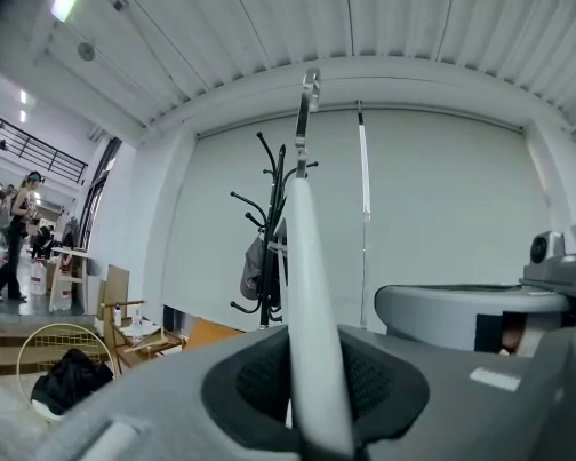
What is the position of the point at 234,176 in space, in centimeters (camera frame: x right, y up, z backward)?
(-46.8, 47.0, -147.2)

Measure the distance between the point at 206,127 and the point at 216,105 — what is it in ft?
1.061

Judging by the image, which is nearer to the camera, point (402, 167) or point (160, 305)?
point (402, 167)

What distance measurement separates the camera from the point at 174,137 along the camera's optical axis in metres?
1.700

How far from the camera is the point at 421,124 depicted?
1.034 metres

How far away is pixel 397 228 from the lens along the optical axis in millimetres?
928

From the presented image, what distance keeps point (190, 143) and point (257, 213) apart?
4.456ft

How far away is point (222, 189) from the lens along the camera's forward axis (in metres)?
1.485

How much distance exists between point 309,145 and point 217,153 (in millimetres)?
952

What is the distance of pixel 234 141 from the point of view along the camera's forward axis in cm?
161.6

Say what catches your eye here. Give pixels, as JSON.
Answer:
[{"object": "hanger", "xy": [311, 293]}]

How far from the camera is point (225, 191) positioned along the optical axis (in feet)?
4.797

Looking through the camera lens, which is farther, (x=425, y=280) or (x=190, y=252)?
(x=190, y=252)

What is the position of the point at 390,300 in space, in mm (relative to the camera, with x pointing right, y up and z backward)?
(63, -43, -90)

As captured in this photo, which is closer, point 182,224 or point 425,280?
point 425,280

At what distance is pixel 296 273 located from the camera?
95 mm

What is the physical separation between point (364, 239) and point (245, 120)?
5.352ft

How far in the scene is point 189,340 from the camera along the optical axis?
2.989ft
